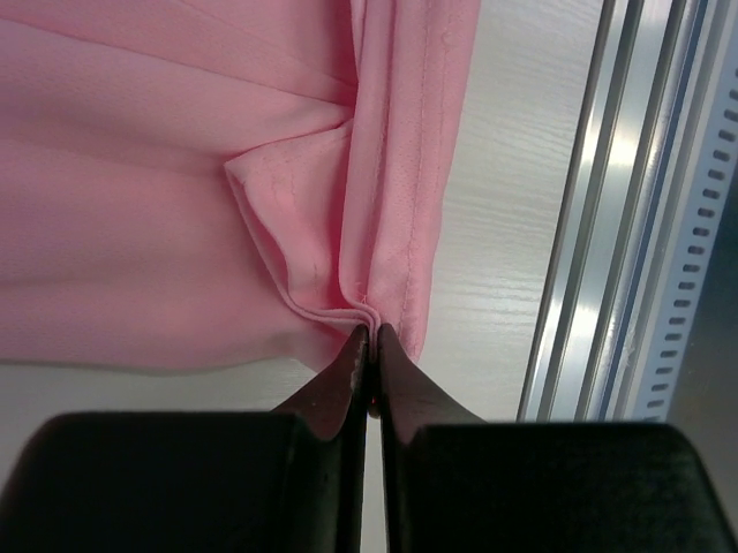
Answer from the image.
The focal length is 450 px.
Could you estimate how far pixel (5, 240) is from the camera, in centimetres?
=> 12.5
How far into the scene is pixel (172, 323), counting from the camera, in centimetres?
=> 14.6
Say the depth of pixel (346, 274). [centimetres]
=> 15.1
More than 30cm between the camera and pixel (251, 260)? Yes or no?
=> No.
